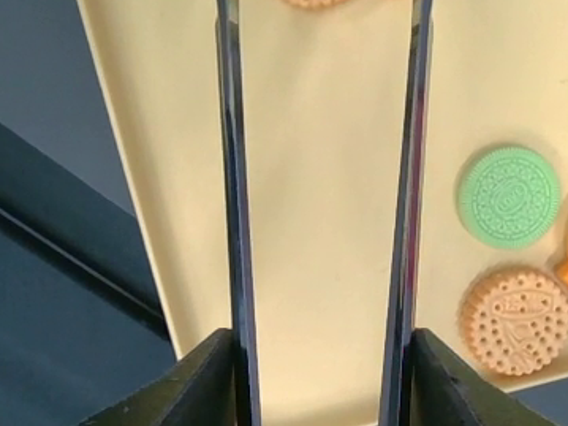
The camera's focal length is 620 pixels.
Checking: how far is pixel (x=527, y=379) from pixel (x=567, y=86) in mm? No need to be exact.
Answer:
Roughly 130 millimeters
What's the distance from my viewpoint to pixel (x=503, y=121) in mm? No need to be exact.
Answer:
Roughly 262 millimeters
Checking: how far is pixel (x=51, y=368) from pixel (x=11, y=117) in mm? No need to be exact.
Answer:
Roughly 106 millimeters
How far does pixel (x=160, y=15) lie from the point of view of this shot in mm? No need to be exact.
Answer:
Roughly 256 millimeters
Depth of pixel (x=567, y=86) from the viewer in mm? No need to be exact.
Answer:
Roughly 261 millimeters
Guess how far pixel (x=51, y=368) is from the lens. Give it in mm. No need to be exact.
Answer:
Roughly 272 millimeters
Tell me the distance between the camera and pixel (x=527, y=379). Give it in mm. No need to be exact.
Answer:
Roughly 266 millimeters
depth of pixel (x=22, y=384)
Give it in mm. No need to be exact.
Answer:
Roughly 272 millimeters
